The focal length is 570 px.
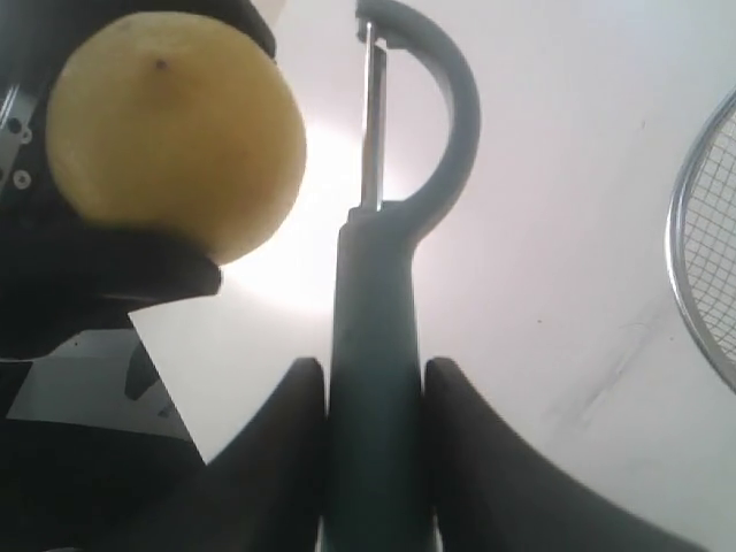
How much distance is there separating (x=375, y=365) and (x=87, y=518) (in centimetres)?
96.5

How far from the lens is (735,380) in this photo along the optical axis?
20.7 centimetres

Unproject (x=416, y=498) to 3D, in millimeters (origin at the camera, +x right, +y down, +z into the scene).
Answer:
(8, 41, 95)

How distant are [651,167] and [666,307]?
8.8cm

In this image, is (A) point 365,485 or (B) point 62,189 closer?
(A) point 365,485

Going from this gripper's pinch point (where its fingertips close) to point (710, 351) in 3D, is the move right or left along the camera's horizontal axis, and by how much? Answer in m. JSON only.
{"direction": "right", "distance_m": 0.127}

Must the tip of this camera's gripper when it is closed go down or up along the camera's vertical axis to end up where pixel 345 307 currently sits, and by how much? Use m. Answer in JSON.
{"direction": "up", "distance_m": 0.023}

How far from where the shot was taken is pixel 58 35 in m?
0.153

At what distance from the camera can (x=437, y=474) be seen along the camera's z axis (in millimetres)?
93

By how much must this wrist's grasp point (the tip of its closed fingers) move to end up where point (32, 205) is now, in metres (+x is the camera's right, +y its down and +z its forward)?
(-0.098, -0.048, 0.046)

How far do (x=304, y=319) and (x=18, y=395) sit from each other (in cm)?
99.5

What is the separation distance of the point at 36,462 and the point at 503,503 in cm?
110.1

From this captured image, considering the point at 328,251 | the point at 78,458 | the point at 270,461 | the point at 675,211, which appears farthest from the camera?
the point at 78,458

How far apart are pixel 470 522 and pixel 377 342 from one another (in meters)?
0.046

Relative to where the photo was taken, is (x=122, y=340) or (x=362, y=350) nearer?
(x=362, y=350)

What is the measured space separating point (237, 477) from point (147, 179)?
60 millimetres

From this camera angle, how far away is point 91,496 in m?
0.899

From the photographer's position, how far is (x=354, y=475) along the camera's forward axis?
9.6 centimetres

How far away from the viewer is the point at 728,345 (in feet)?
0.827

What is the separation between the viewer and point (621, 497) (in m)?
0.274

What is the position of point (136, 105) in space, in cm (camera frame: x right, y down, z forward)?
(-4.3, -2.8, 10.7)

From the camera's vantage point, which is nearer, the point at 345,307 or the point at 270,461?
the point at 270,461

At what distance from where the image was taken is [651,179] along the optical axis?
0.330 meters

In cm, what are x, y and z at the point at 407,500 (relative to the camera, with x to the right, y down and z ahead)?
(0.7, 4.1, 9.4)

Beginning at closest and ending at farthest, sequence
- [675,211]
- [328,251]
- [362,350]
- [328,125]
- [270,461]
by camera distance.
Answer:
[270,461]
[362,350]
[675,211]
[328,251]
[328,125]

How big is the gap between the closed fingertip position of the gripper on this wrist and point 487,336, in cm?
26.4

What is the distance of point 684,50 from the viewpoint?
348 mm
